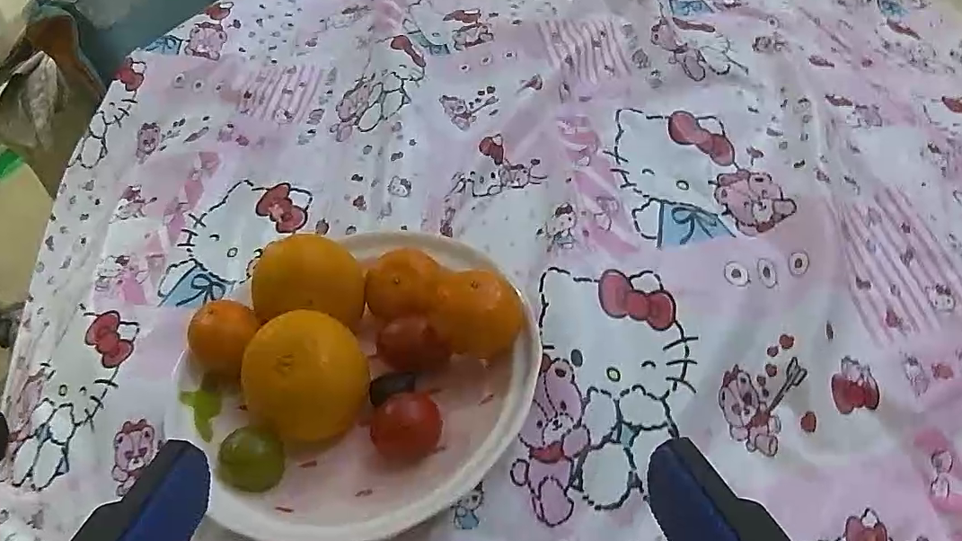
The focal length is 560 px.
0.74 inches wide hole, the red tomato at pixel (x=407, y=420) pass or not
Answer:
no
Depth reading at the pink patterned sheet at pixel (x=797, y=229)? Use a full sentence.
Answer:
Looking through the camera, the pink patterned sheet is about 10.6 inches away.
